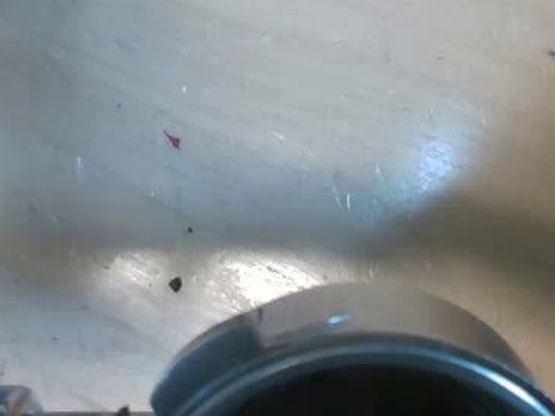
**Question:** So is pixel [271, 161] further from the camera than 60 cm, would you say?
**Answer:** No

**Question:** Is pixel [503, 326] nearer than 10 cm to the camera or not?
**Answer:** No

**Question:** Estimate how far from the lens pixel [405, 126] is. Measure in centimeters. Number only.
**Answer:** 23.5

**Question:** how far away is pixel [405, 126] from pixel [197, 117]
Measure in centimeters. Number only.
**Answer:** 5.5

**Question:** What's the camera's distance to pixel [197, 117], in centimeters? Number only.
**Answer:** 25.0

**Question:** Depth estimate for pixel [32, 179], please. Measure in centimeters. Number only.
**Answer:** 26.5

